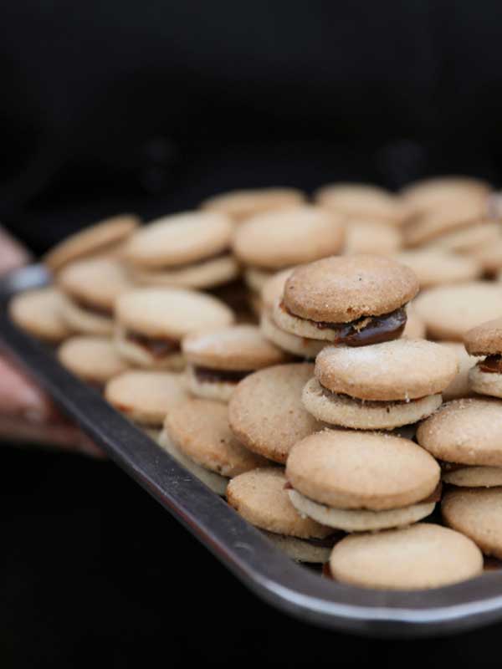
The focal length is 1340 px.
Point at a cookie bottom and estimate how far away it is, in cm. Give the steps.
Position in the image: (360, 515)
Endpoints: (293, 505), (428, 515)
Span in pixels = √((428 - 293)² + (515 - 505)²) = 135 px
Physical span ≈ 4.1 cm
Distance from the camera = focal length · physical span / span in pixels = 1340 · 4.1 / 135 = 40.7 cm
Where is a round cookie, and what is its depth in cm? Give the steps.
Position in the image: (407, 558)
Endpoints: (330, 561), (482, 556)
Span in pixels = √((482 - 330)² + (561 - 556)²) = 152 px
Physical span ≈ 4.4 cm
Distance from the camera = focal length · physical span / span in pixels = 1340 · 4.4 / 152 = 38.8 cm
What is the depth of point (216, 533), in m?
0.395
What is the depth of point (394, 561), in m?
0.388
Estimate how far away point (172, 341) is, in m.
0.544
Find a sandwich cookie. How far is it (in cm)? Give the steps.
Position in the image: (379, 384)
Endpoints: (302, 397), (456, 370)
Span in pixels = √((456 - 302)² + (397 - 370)²) = 156 px
Physical span ≈ 4.9 cm
Distance from the camera = focal length · physical span / span in pixels = 1340 · 4.9 / 156 = 42.1 cm
